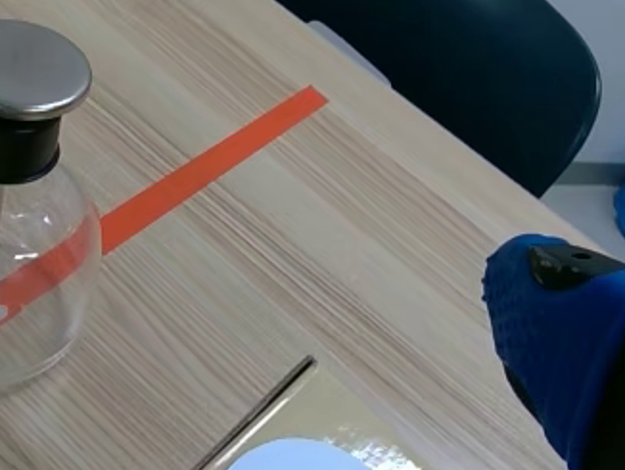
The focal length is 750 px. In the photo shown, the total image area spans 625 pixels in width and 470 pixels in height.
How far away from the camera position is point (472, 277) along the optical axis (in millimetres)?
495

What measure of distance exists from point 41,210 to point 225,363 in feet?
0.463

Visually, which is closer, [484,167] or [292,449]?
[292,449]

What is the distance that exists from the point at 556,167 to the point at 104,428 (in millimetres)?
409

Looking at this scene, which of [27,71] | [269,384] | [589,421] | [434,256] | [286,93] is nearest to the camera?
[589,421]

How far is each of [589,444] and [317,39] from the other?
1.793 ft

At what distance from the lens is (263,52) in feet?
1.861

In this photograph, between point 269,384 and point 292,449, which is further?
point 269,384

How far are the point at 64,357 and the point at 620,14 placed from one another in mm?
1338

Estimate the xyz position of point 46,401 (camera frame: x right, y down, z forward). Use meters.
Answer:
(-0.122, 0.077, 0.336)

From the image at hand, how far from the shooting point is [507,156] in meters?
0.609

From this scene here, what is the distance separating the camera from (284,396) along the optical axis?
0.263 m

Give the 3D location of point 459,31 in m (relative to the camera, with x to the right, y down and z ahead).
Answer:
(0.120, -0.168, 0.633)

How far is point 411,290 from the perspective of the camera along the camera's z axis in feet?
1.532

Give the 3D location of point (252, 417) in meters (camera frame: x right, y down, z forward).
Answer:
(-0.021, 0.062, 0.255)

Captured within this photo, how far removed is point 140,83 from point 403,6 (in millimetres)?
266

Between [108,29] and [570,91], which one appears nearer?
[108,29]

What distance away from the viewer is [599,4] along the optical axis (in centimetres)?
137.4

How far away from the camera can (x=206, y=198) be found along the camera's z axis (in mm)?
451

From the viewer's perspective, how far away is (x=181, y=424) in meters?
0.355

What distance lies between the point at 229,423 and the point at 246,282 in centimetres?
8.6

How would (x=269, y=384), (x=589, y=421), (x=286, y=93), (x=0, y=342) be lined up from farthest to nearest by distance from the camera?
(x=286, y=93)
(x=269, y=384)
(x=0, y=342)
(x=589, y=421)

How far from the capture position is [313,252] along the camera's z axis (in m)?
0.457
